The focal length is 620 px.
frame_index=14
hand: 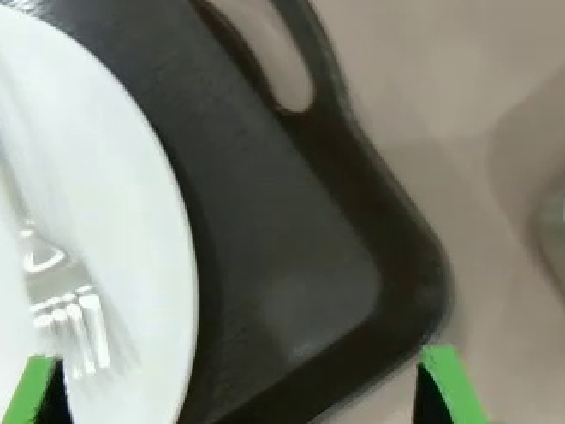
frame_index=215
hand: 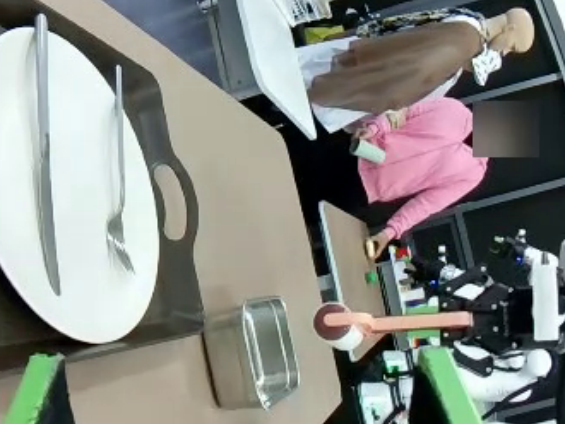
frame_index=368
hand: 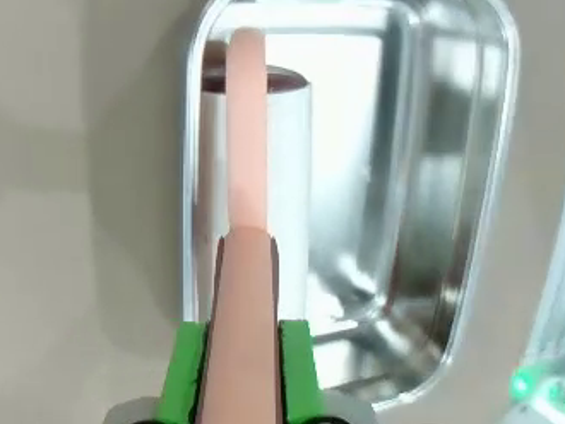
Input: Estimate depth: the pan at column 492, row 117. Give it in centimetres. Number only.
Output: 23.5
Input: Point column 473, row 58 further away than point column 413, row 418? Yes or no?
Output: No.
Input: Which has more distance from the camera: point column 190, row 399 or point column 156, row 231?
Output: point column 156, row 231
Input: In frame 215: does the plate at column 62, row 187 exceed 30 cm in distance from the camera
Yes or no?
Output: Yes.
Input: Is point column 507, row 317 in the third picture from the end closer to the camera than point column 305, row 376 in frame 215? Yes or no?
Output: Yes.
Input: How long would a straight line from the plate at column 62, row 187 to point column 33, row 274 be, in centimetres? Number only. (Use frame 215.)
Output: 8.9
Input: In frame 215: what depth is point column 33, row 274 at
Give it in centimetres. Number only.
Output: 40.0
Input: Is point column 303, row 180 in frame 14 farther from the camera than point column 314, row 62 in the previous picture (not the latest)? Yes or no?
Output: No.
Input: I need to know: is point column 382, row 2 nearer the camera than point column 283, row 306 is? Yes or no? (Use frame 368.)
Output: No.
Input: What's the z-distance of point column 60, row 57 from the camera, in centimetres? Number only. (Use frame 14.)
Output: 22.9
